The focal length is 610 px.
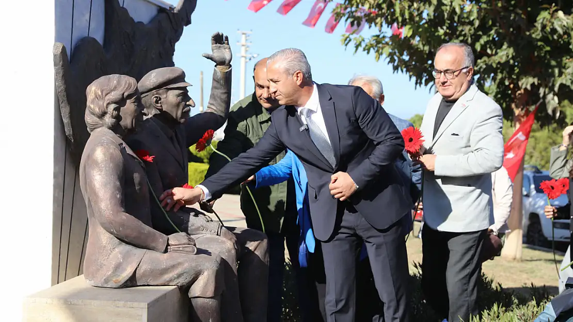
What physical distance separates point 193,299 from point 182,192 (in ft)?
2.00

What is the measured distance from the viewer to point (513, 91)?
8.45 metres

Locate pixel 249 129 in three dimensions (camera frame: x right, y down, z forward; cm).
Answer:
(-27, -23, 436)

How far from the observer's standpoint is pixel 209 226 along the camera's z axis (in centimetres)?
358

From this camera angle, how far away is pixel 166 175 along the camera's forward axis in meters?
3.59

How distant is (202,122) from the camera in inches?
161

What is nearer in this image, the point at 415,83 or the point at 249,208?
the point at 249,208

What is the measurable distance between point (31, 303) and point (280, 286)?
6.11 ft

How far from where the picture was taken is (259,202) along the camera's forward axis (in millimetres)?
4270

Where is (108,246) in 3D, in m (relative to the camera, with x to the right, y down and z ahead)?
(-0.91, 0.44, 3.09)

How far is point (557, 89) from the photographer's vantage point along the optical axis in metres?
7.28

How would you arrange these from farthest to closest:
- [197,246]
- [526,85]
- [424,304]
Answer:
1. [526,85]
2. [424,304]
3. [197,246]

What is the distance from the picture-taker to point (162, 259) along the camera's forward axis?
3123 mm

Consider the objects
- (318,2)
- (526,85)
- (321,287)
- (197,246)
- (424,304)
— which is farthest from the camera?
(318,2)

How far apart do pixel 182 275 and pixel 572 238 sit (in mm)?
2685

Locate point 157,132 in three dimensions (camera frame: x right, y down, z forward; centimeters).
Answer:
(-76, -17, 354)

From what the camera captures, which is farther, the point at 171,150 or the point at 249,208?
the point at 249,208

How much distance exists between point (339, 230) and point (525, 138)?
580cm

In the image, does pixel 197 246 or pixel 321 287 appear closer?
pixel 197 246

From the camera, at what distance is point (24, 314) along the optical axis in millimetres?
3037

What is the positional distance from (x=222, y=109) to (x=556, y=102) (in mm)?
5175

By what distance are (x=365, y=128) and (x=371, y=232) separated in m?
0.60

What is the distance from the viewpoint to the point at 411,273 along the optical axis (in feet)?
22.7
